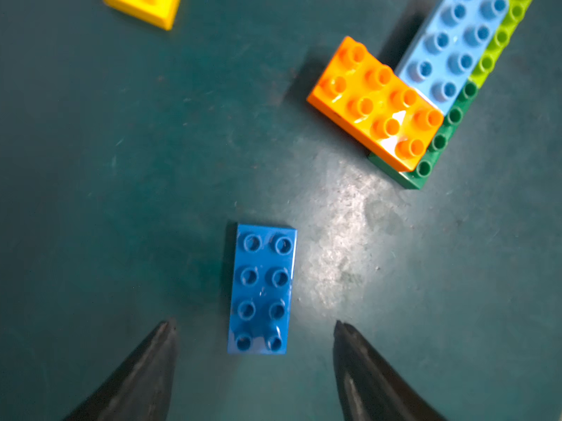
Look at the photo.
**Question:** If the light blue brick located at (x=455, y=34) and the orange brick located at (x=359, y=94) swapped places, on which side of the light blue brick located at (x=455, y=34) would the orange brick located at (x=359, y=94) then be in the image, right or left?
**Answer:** right

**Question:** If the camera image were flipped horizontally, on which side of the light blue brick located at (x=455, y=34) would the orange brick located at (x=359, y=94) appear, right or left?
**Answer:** right

